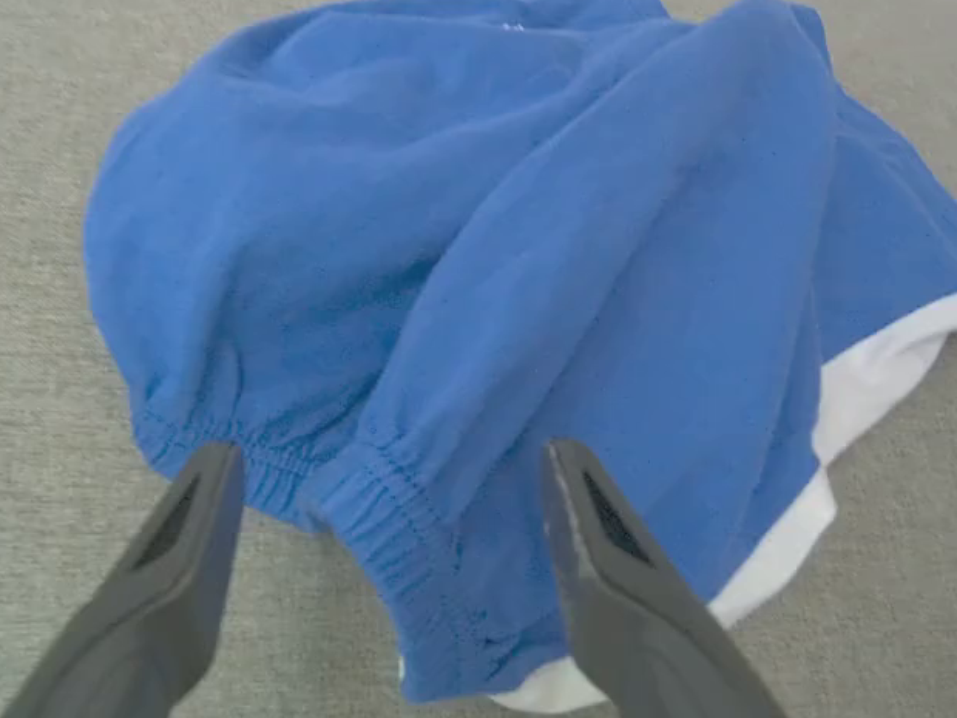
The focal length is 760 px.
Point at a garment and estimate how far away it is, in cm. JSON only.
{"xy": [505, 215], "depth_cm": 17.5}
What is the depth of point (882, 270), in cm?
25.2
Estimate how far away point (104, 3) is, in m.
0.26
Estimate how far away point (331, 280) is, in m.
0.17
